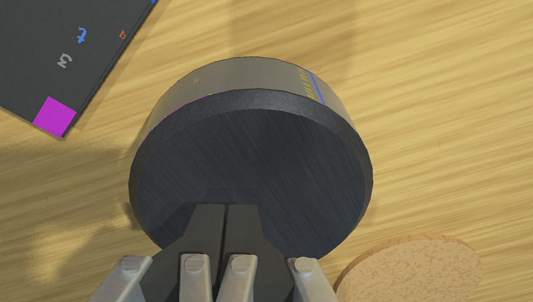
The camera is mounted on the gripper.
tool tip to the can at (253,156) along axis (cm) ... 1.4
left or right from the gripper to the coaster at (412,271) ... right
the point at (419,92) left-right relation to gripper ... right
the coaster at (412,271) forward offset from the gripper tips along the tool axis (cm) ... 4.5
depth reading for the point at (419,92) (cm) ... 14.3
fingertips to the point at (455,178) along approach axis (cm) ... 5.3
